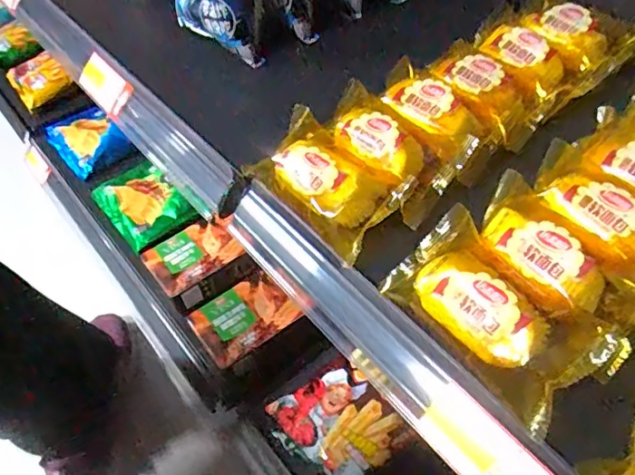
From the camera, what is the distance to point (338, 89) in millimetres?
610

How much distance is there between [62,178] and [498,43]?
749 millimetres

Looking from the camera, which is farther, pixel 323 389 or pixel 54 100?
pixel 54 100

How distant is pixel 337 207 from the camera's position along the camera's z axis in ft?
1.187

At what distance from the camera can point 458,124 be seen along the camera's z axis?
0.387 m

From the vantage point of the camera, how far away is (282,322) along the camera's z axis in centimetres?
64.9

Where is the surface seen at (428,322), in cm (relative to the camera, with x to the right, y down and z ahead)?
(6.6, 5.0, 31.7)

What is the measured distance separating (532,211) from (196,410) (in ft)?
1.824

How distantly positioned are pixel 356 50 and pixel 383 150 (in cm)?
25.9

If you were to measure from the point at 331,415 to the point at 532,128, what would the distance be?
0.350 m

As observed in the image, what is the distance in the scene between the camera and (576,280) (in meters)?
0.300

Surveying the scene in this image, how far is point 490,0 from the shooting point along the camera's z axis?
0.591 m

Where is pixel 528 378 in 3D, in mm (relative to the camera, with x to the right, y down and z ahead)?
(115, 77, 290)

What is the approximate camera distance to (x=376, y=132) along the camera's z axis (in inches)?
15.19

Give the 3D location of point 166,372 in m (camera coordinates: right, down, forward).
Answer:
(-0.216, 0.192, 0.761)

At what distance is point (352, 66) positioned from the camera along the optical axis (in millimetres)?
596

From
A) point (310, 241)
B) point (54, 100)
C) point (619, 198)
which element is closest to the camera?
point (619, 198)

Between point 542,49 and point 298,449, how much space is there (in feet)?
1.477

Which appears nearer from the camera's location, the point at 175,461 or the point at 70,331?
the point at 70,331

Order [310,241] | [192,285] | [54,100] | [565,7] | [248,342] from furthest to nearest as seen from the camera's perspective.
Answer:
[54,100] > [192,285] > [248,342] > [565,7] > [310,241]

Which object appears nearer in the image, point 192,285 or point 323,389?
point 323,389

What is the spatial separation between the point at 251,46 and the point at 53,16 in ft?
0.928

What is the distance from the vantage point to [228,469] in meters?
0.668
